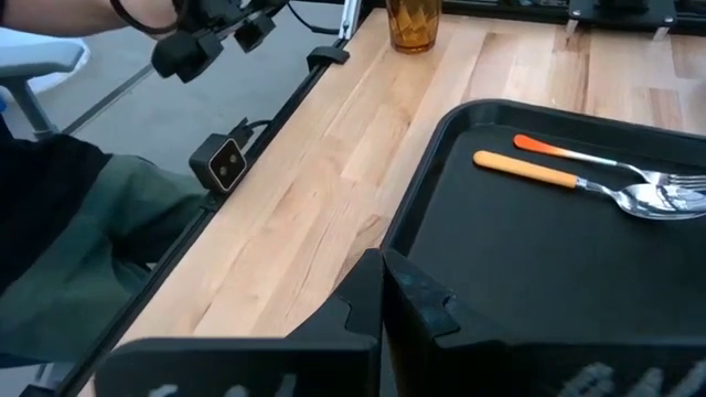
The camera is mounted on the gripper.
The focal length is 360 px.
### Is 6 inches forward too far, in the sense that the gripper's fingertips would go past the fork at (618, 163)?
no

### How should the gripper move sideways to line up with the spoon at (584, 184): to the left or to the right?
right

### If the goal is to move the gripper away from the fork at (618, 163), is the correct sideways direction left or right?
left

